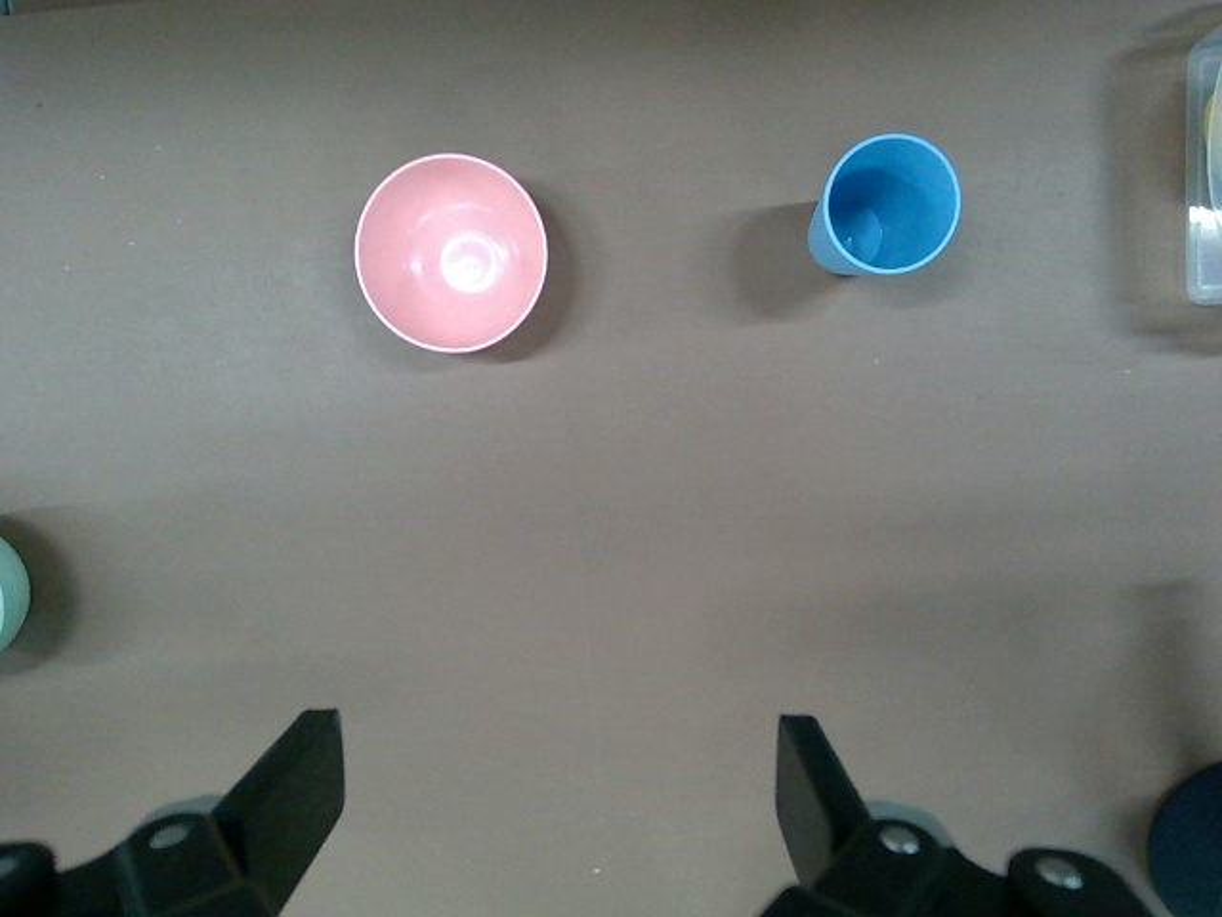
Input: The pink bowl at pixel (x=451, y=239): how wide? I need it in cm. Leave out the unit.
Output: 13.6
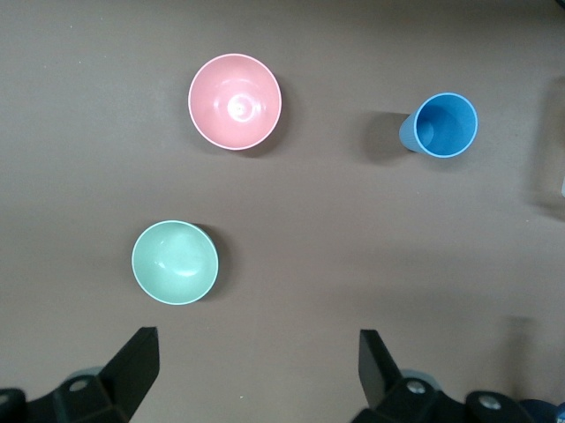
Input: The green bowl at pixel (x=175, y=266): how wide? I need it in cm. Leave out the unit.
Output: 13.3
